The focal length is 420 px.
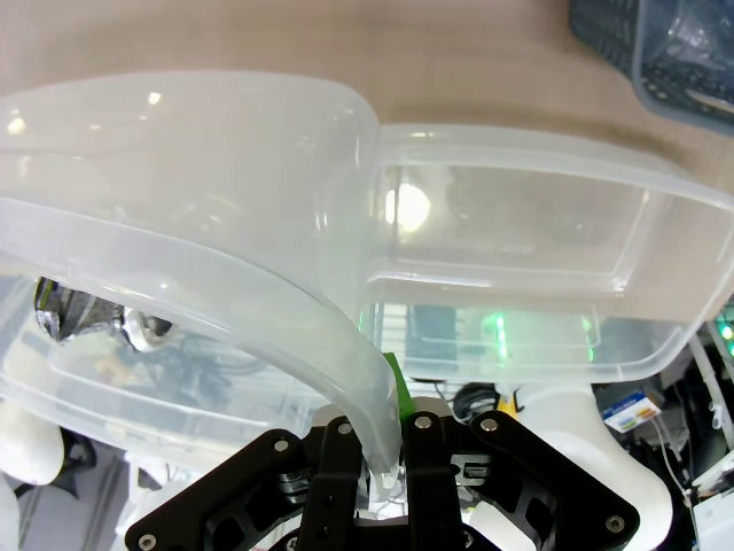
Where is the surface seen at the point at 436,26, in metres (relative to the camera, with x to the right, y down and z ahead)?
(0.048, -0.181, 0.253)

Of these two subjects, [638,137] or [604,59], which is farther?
[638,137]

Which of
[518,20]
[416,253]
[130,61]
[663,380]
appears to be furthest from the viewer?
[663,380]

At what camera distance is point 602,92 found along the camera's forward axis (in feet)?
0.874

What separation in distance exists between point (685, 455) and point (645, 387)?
520mm

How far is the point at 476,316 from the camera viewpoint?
43.8cm

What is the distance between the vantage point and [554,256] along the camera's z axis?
1.246 ft

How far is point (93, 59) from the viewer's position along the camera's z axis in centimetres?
27.1

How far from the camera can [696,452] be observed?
4.165ft

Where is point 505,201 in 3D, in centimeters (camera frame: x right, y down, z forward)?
(12.0, -7.2, 34.6)

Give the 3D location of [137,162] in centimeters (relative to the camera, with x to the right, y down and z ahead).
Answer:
(-19.4, -10.2, 30.4)

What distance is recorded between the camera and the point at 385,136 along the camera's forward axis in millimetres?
307

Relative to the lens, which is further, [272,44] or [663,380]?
[663,380]

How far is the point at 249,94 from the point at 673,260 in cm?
44.1

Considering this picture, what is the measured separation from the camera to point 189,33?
0.862 feet

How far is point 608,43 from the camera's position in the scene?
0.183 meters

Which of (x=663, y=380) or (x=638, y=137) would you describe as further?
(x=663, y=380)

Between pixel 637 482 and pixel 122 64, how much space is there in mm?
668

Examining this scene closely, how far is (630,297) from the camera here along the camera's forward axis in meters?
0.406

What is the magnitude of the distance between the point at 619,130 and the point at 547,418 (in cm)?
33.8

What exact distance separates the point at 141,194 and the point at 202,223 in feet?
0.211

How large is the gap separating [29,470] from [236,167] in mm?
530

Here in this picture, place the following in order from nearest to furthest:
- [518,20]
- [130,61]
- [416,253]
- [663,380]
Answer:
[518,20] → [130,61] → [416,253] → [663,380]
